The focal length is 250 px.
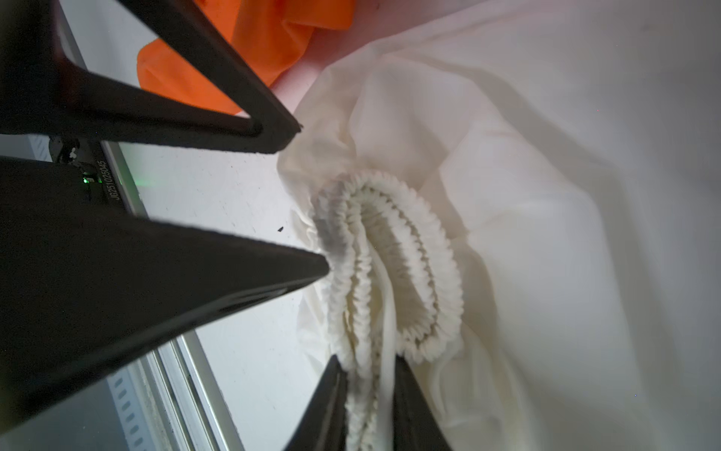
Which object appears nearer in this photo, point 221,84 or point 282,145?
point 221,84

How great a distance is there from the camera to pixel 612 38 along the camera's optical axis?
9.6cm

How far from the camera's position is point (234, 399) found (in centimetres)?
18.7

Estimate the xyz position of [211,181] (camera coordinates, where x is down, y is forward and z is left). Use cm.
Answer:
(-2.9, 18.7, 11.1)

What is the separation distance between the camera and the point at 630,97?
95 millimetres

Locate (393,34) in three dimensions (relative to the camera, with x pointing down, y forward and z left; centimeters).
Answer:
(-8.8, 12.5, -1.6)

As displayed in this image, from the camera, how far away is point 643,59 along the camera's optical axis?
0.09 metres

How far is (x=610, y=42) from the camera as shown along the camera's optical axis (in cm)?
9.6

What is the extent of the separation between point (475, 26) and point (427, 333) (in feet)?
0.41

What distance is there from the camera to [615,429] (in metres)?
0.10

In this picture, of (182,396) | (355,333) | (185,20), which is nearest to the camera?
(185,20)

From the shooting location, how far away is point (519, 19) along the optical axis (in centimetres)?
10.7

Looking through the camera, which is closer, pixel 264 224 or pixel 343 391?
pixel 343 391

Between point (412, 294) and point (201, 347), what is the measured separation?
0.622 ft

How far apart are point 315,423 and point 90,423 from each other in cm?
38.5

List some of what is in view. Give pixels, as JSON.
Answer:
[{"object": "white shorts", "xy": [565, 195]}]

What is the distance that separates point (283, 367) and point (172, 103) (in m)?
0.15

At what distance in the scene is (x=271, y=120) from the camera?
8.8 centimetres
